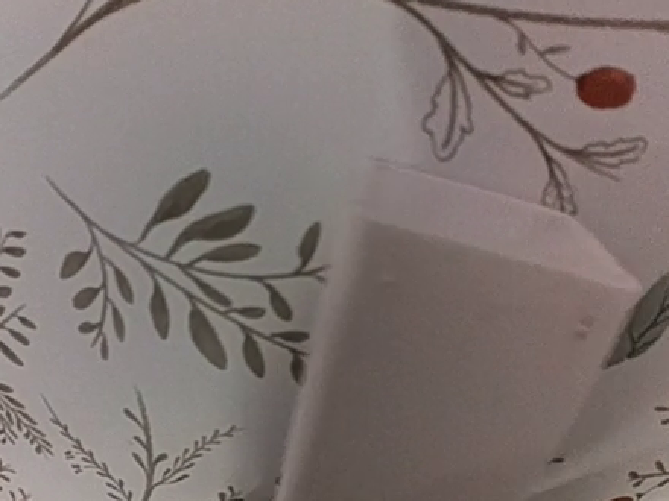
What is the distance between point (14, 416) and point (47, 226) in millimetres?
49

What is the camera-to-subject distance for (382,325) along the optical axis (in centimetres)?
5.4

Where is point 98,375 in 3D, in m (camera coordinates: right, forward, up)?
(-0.042, 0.084, -0.022)

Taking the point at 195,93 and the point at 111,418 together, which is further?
the point at 111,418

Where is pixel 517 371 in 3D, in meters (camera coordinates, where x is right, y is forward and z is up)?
(0.021, 0.056, -0.014)

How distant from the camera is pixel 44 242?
0.075 m

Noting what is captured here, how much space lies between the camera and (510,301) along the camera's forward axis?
0.052 meters

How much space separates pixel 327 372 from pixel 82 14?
2.29 inches

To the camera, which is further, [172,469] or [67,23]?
[172,469]

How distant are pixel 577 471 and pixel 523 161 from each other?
5.7 centimetres

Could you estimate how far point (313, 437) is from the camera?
0.059 m

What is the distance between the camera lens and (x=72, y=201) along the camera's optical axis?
7.2 centimetres

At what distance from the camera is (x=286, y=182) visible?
67 millimetres

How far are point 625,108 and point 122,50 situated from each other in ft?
0.219

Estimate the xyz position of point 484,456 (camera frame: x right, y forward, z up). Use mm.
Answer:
(19, 60, -26)

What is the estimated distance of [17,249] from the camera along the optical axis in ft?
0.251

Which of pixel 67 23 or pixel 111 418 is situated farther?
pixel 111 418

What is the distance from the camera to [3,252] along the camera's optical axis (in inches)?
3.04

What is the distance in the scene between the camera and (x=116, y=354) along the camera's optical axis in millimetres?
82
